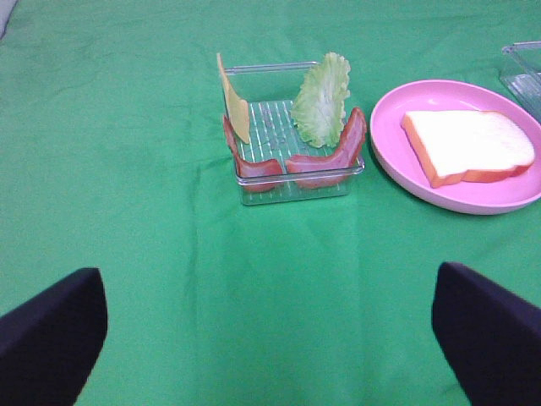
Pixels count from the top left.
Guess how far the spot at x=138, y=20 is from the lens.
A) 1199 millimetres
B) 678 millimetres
B) 678 millimetres
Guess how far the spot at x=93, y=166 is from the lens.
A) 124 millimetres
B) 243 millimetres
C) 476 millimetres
C) 476 millimetres
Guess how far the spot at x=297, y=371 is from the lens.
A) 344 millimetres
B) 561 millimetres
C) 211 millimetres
A) 344 millimetres
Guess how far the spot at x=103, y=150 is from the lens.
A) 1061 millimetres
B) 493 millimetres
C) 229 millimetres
B) 493 millimetres
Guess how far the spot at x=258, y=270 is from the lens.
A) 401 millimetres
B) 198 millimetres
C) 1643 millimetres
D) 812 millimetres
A) 401 millimetres
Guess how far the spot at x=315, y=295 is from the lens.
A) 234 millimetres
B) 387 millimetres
B) 387 millimetres
